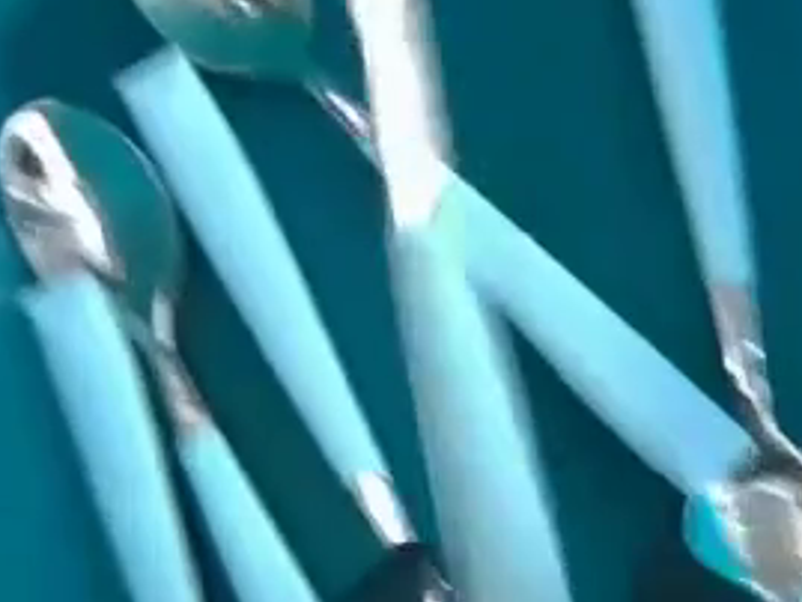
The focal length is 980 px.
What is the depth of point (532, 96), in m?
0.18
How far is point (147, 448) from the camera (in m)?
0.17
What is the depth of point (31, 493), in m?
0.16
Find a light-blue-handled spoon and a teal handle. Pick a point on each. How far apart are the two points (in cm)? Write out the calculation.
Light-blue-handled spoon: at (90, 207), depth ≈ 17.5 cm
Teal handle: at (70, 311), depth ≈ 17.5 cm
Offset across the image ≈ 1.9 cm
Depth offset = 17.5 - 17.5 = 0.0 cm
Total distance = √(offset across the image² + depth offset²) = √(1.9² + 0.0²) = 1.9 cm
